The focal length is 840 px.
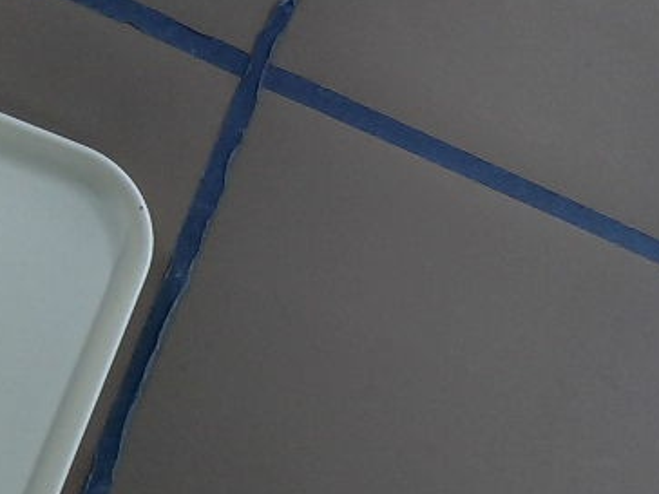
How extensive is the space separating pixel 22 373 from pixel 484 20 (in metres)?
0.231

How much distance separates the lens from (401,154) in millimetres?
344

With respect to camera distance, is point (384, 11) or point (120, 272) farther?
point (384, 11)

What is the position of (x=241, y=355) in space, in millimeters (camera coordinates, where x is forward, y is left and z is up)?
(320, 33, -41)

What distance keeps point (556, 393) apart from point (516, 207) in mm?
82

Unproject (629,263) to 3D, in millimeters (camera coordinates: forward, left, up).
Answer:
(371, -134, -7)

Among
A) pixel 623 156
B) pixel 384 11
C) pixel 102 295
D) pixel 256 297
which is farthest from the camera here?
pixel 623 156

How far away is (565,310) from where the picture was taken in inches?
14.20

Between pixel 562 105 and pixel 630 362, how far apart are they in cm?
11.8

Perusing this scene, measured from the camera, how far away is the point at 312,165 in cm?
33.2

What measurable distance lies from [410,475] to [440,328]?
60 millimetres

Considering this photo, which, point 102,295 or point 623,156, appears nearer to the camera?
point 102,295

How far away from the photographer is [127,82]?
314mm

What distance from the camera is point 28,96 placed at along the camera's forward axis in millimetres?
304

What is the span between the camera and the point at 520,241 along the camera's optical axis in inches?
14.03

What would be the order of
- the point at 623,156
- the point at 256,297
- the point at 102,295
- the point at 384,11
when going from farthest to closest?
the point at 623,156
the point at 384,11
the point at 256,297
the point at 102,295

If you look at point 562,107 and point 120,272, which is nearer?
point 120,272

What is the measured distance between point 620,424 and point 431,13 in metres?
0.196

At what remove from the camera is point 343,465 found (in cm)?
32.8

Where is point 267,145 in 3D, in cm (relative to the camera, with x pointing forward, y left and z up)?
(32.8, 2.4, 3.9)

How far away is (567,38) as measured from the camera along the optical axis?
0.370 metres

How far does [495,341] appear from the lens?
13.79 inches

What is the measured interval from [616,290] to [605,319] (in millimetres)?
14
